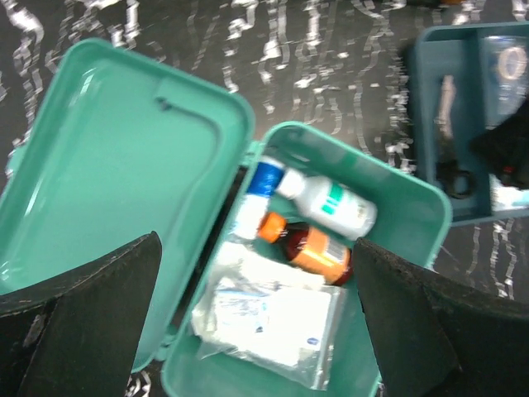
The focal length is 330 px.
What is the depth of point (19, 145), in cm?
31.7
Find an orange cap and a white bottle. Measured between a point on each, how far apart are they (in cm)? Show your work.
Orange cap: pixel (273, 225), depth ≈ 31.6 cm
White bottle: pixel (324, 202), depth ≈ 31.2 cm
Gap across the image ≈ 5.4 cm
Depth gap = 31.6 − 31.2 = 0.4 cm
Distance = √(gap across the image² + depth gap²) = √(5.4² + 0.4²) = 5.4 cm
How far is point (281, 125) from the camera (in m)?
0.225
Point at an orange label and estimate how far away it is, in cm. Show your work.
Pixel: (324, 256)
Edge pixels: (304, 246), (347, 270)
Size in pixels = √((347 − 304)² + (270 − 246)²) = 49 px
Actual size ≈ 4.9 cm
Distance from the camera = focal length × actual size ÷ size in pixels = 330 × 4.9 ÷ 49 = 33.0 cm
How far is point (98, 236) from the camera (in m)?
0.262
